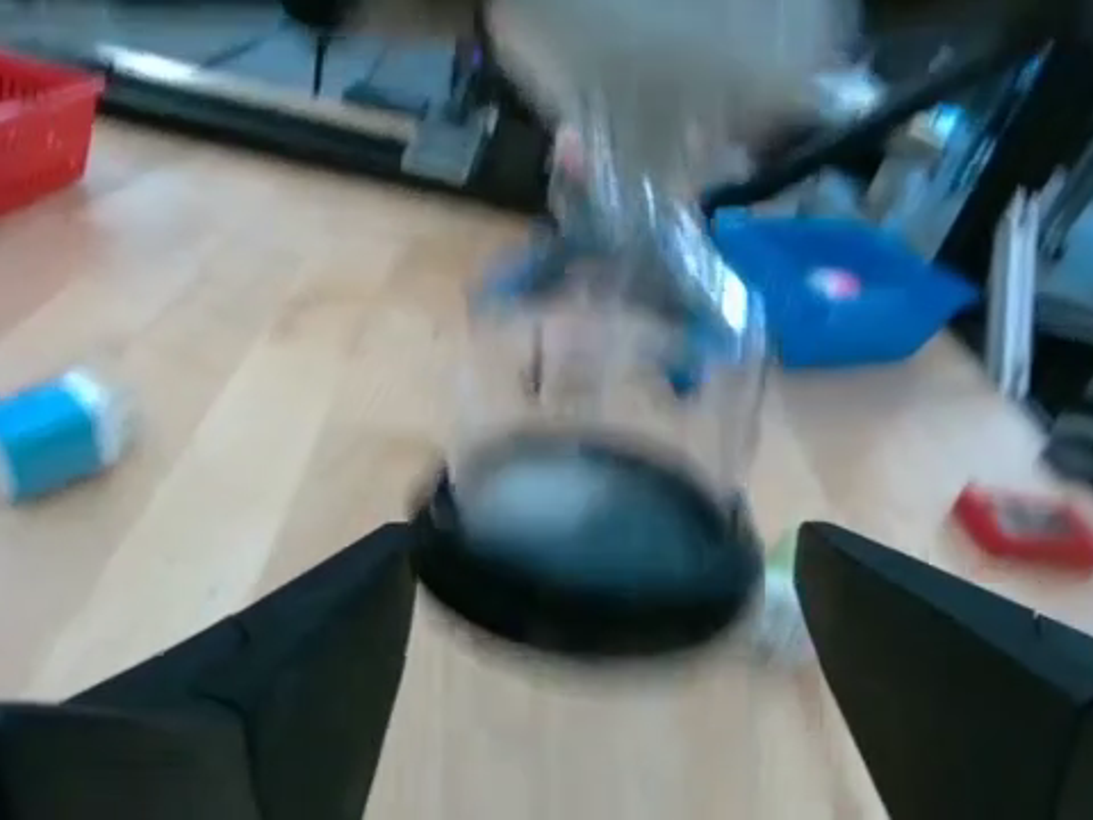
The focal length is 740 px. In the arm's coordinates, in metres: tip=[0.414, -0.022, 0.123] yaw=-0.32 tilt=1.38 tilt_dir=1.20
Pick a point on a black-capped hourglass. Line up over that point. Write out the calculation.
Black-capped hourglass: pixel (597, 456)
Where the gripper would land: below the image
Error right in the image: about -0.010 m
Error up in the image: about -0.019 m (measured in the arm's xy plane; from this camera angle, the point appears above the landing spot)
Image right, in the arm's axes = (cos(yaw), sin(yaw)) = (cos(-0.32), sin(-0.32)) = (0.949, -0.315)
Image up, in the arm's axes = (-sin(yaw), cos(yaw)) = (0.315, 0.949)
Move = error right * image right + error up * image up = -0.010 * (0.949, -0.315) + (-0.019) * (0.315, 0.949) = (-0.015, -0.015) m
Target = tip + move = (0.414, -0.022) + (-0.015, -0.015) = (0.399, -0.037) m
Distance to move = sqrt((-0.015)^2 + (-0.015)^2) = 0.021 m
Lined up already (within 0.02 m)? 0.021 >= 0.02, so no
